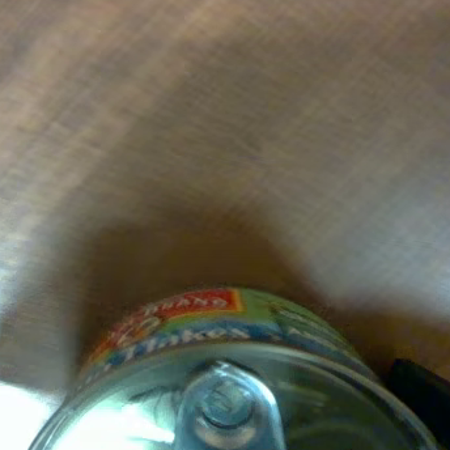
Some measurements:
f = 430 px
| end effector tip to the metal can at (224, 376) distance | 2.7 centimeters. |
